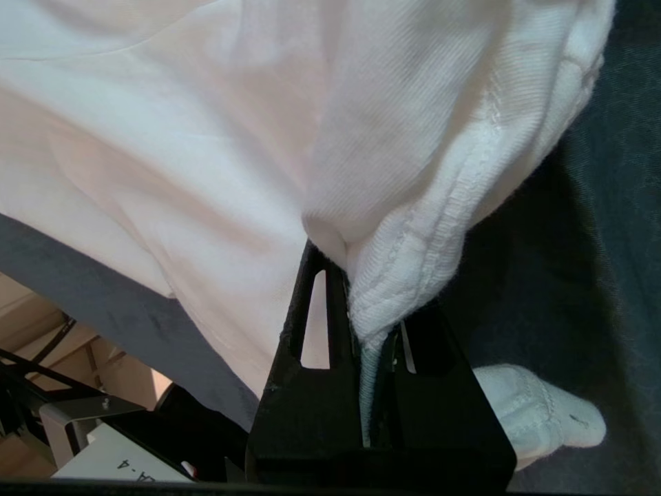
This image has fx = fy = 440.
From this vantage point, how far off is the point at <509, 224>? About 14.1 cm
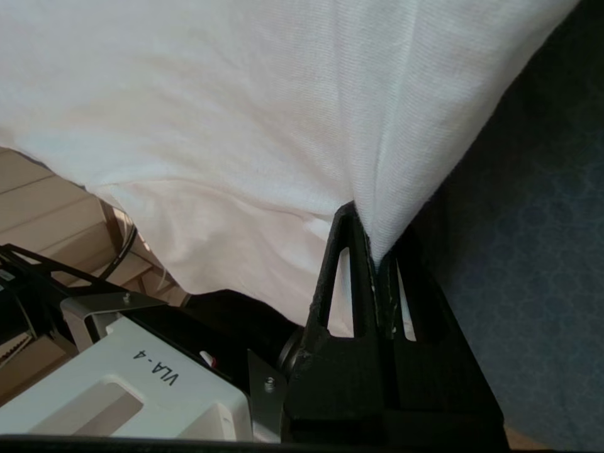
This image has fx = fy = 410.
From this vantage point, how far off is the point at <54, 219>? About 152.0 cm
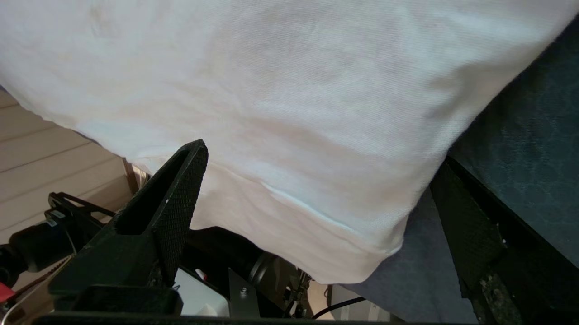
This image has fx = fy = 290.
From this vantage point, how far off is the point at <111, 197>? About 159.4 cm
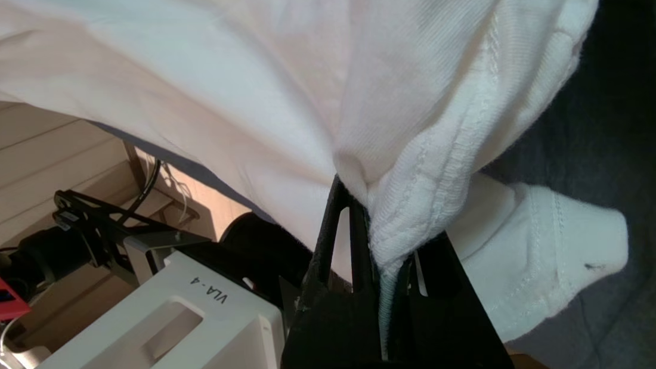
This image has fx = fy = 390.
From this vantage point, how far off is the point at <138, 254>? About 56.1 cm
